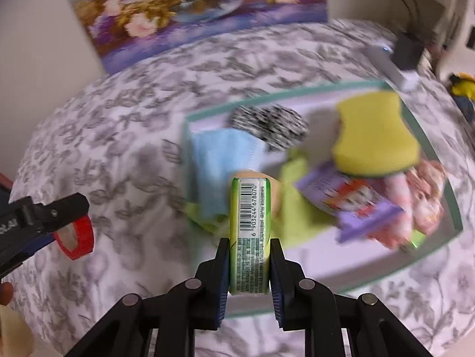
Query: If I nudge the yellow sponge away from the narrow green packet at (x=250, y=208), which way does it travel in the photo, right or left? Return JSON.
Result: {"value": "right"}
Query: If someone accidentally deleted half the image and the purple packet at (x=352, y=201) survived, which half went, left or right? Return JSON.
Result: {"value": "left"}
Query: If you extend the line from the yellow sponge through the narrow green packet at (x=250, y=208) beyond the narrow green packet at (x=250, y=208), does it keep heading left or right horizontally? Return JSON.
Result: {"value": "left"}
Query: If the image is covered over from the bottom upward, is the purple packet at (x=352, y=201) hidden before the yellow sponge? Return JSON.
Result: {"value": "yes"}
